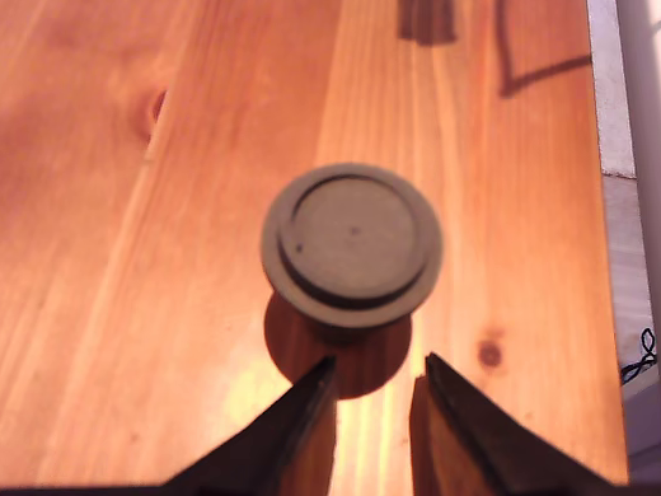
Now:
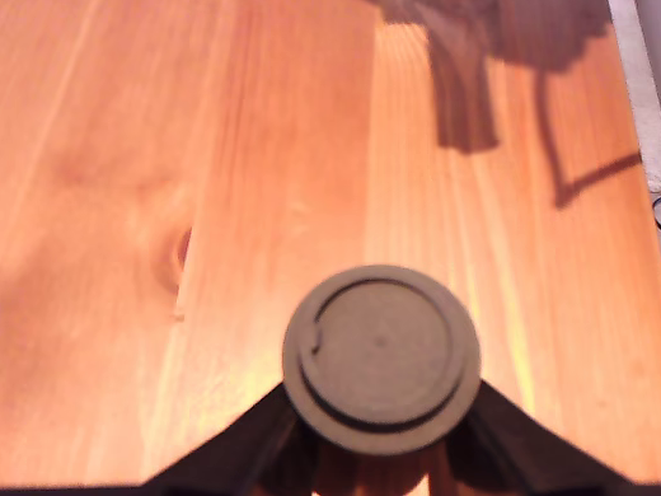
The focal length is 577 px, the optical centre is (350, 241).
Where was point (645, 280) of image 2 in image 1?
[577, 163]
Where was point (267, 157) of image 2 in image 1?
[242, 36]
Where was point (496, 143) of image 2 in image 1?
[455, 38]
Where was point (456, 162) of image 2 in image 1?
[417, 52]
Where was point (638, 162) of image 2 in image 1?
[588, 64]
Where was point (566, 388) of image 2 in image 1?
[491, 244]
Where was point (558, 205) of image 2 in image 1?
[506, 95]
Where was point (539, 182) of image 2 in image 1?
[492, 76]
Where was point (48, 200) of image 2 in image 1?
[41, 57]
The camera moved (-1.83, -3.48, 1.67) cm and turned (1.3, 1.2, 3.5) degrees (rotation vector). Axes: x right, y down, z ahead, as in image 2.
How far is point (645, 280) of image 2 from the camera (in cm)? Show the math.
In image 1: (577, 163)
Lens distortion: small
Without the rotation = (577, 163) rotated by (-1.3, -1.2, -3.5) degrees = (558, 164)
Disparity in y = 164 - 280 = -116 px
Pixels from centre = 164 - 241 = -77 px
Depth = (focal length · move down - pixels from centre · move ahead) / disparity = (577 · (-3.48) - (-77) · 1.67) / (-116) = (-2007.96 - (-128.59)) / (-116) = -1879.37 / (-116) = 16.2 cm
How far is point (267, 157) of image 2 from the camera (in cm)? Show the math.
In image 1: (242, 36)
Lens distortion: small
Without the rotation = (242, 36) rotated by (-1.3, -1.2, -3.5) degrees = (218, 57)
Disparity in y = 57 - 157 = -100 px
Pixels from centre = 57 - 241 = -184 px
Depth = (focal length · move down - pixels from centre · move ahead) / disparity = (577 · (-3.48) - (-184) · 1.67) / (-100) = (-2007.96 - (-307.28)) / (-100) = -1700.68 / (-100) = 17.0 cm
